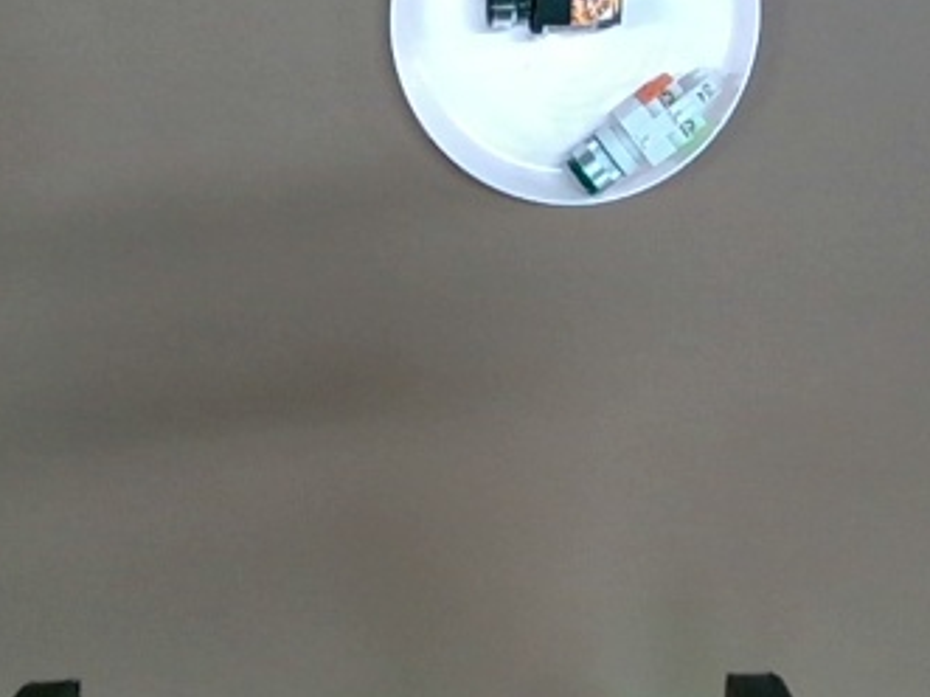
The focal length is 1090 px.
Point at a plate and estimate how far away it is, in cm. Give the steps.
Position in the image: (504, 99)
Opposite edges: (391, 15), (760, 15)
Apparent span = 760 - 391 = 369 px
True span ≈ 18.5 cm
Distance = focal length × true span / apparent span = 1090 × 18.5 / 369 = 54.6 cm
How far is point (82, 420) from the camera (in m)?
0.624
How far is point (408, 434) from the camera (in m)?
0.625
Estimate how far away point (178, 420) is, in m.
0.623
